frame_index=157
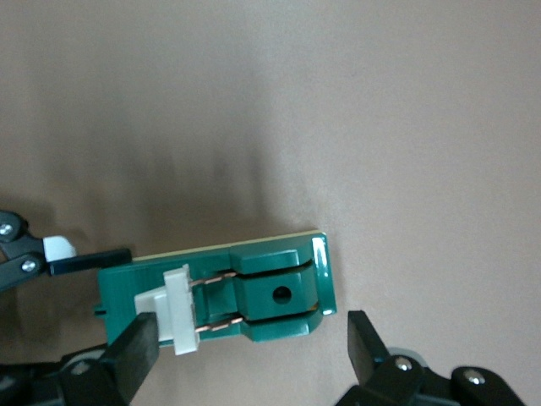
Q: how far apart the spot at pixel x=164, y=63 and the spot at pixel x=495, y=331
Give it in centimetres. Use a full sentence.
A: A string stretched from the spot at pixel x=164, y=63 to the spot at pixel x=495, y=331 would measure 26.4 centimetres.
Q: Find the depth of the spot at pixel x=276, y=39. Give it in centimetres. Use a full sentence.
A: Relative to the camera, the spot at pixel x=276, y=39 sits at a depth of 19.6 centimetres.
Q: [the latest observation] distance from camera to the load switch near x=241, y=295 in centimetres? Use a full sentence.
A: Looking through the camera, the load switch near x=241, y=295 is about 15.6 centimetres away.
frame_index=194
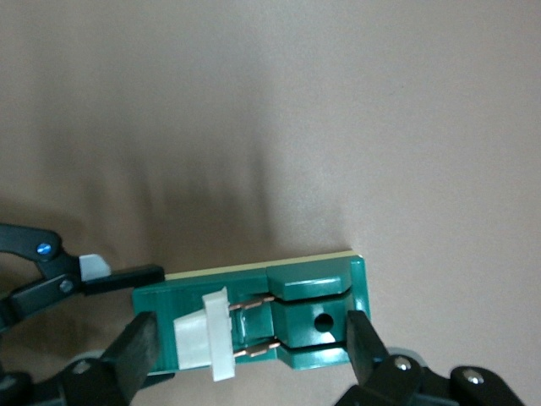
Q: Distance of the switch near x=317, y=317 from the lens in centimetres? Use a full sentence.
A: Along the camera's viewing axis, the switch near x=317, y=317 is 15.2 centimetres out.
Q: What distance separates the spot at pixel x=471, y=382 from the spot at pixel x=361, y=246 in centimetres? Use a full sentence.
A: The distance of the spot at pixel x=471, y=382 from the spot at pixel x=361, y=246 is about 10.6 centimetres.
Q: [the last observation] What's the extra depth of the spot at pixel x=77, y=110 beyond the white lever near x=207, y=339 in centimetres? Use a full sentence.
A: Along the optical axis, the spot at pixel x=77, y=110 lies beyond the white lever near x=207, y=339 by 3.9 centimetres.
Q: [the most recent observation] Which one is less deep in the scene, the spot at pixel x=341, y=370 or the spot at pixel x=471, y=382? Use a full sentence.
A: Of the two, the spot at pixel x=341, y=370 and the spot at pixel x=471, y=382, the one nearest the camera is the spot at pixel x=471, y=382.
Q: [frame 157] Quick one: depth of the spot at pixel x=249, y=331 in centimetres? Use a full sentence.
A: The camera sees the spot at pixel x=249, y=331 at a depth of 15.4 centimetres.
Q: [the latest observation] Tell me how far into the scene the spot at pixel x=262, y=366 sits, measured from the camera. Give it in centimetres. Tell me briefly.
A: The depth of the spot at pixel x=262, y=366 is 19.5 centimetres.
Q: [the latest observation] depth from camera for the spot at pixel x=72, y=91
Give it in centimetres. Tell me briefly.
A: The spot at pixel x=72, y=91 sits 18.5 centimetres from the camera.
